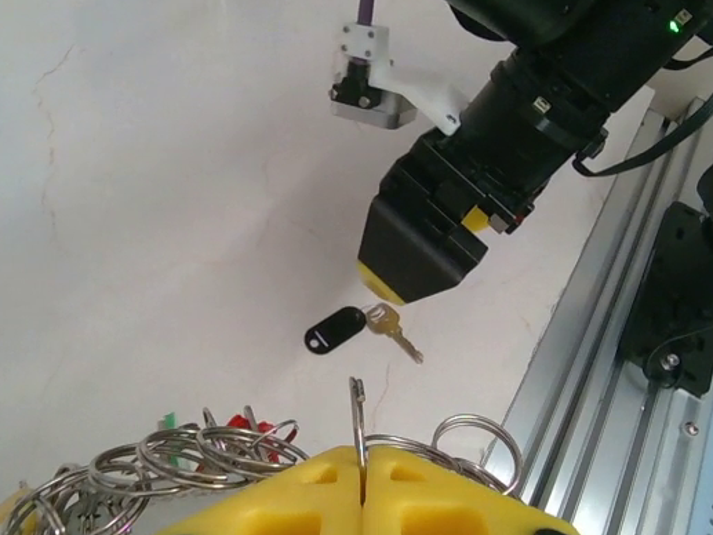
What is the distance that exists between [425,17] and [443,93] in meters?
0.42

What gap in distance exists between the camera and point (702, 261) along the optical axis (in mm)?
411

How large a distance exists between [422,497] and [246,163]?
41.5 centimetres

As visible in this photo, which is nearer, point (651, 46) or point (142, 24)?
point (651, 46)

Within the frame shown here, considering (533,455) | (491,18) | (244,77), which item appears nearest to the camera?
(491,18)

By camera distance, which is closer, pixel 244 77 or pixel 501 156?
pixel 501 156

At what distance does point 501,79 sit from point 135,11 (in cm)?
44.7

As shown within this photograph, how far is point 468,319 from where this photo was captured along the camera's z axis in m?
0.41

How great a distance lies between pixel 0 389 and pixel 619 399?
1.362 feet

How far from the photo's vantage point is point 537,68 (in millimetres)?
235

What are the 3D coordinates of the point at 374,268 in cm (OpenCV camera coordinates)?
(1.0, 0.0, 28.8)

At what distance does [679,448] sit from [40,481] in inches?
16.27

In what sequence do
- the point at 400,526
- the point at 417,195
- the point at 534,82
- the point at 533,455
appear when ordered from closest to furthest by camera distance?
1. the point at 400,526
2. the point at 534,82
3. the point at 417,195
4. the point at 533,455

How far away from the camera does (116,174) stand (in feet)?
1.39

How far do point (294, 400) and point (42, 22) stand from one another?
0.44 m

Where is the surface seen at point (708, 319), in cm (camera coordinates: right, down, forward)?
(28.0, 4.1, 42.8)

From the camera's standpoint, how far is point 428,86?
0.894ft

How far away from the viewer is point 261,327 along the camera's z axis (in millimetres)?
374

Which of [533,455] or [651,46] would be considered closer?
[651,46]

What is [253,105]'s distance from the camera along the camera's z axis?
0.50 m

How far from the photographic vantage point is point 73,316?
0.35 meters

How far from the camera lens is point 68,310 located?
0.35m

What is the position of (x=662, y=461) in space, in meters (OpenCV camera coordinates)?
(0.213, 0.135, 0.373)
